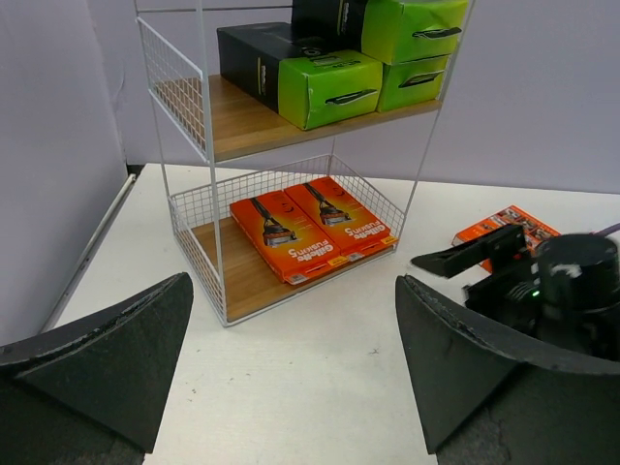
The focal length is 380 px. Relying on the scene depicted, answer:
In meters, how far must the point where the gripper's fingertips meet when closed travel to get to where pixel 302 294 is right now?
0.40

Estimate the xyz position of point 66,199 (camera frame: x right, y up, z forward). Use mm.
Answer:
(-357, 56, 557)

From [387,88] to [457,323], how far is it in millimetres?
356

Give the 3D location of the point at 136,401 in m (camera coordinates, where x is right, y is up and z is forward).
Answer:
(-0.046, -0.044, 0.101)

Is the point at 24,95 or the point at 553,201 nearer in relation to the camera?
the point at 24,95

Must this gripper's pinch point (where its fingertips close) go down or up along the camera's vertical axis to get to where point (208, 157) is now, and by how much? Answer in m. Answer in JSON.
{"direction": "up", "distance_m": 0.087}

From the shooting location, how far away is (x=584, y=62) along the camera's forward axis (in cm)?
63.8

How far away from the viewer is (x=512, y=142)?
738 millimetres

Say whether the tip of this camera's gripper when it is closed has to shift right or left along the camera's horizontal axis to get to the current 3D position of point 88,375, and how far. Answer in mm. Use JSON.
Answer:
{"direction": "left", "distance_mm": 41}

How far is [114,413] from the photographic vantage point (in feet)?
0.29

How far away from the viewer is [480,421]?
77mm

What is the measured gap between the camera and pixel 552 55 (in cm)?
63.1

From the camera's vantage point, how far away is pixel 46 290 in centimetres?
52.5

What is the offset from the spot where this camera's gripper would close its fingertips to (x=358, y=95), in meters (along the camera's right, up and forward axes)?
(0.056, 0.157, 0.226)

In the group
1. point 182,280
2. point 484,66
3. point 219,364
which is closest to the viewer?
point 182,280

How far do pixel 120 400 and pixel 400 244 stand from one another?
58.3 cm

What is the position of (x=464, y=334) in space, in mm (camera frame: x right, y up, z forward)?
(36, -22, 86)

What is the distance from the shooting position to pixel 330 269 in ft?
1.77

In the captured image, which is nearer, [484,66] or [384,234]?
[384,234]

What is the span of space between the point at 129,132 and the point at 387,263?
20.89 inches

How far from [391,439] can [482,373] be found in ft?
1.24

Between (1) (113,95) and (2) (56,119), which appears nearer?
(2) (56,119)

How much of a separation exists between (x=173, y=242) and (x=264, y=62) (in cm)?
32.4

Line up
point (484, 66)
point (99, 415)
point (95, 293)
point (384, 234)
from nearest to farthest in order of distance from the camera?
point (99, 415) < point (95, 293) < point (384, 234) < point (484, 66)

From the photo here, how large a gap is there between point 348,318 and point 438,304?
41.9cm

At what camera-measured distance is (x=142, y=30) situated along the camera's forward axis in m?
0.40

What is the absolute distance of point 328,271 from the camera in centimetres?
55.2
